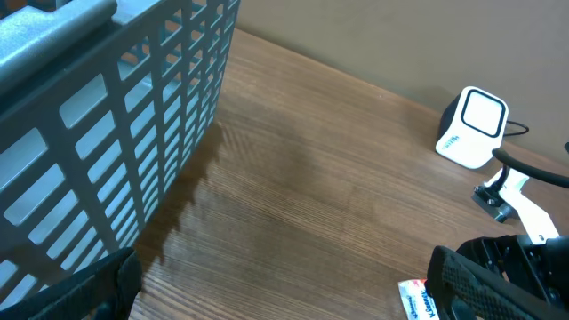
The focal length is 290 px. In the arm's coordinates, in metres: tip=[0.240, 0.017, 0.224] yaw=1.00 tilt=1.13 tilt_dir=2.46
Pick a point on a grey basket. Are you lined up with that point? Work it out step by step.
Grey basket: at (111, 79)
Going straight down, the gripper lands: below the picture
Gap right in the picture ≈ -0.081 m
Gap up in the picture ≈ 0.075 m
Picture right, in the arm's axes = (cos(yaw), sin(yaw)) = (cos(1.00), sin(1.00)) = (0.540, 0.841)
Picture up, in the arm's axes = (-sin(yaw), cos(yaw)) = (-0.841, 0.540)
Move = gap right × picture right + gap up × picture up = -0.081 × (0.540, 0.841) + 0.075 × (-0.841, 0.540) = (-0.107, -0.028) m
Goal = tip + move = (0.240, 0.017) + (-0.107, -0.028) = (0.133, -0.011) m
Distance to move = √((-0.107)² + (-0.028)²) = 0.111 m
Lined up (within 0.02 m)? 0.111 ≥ 0.02, so no
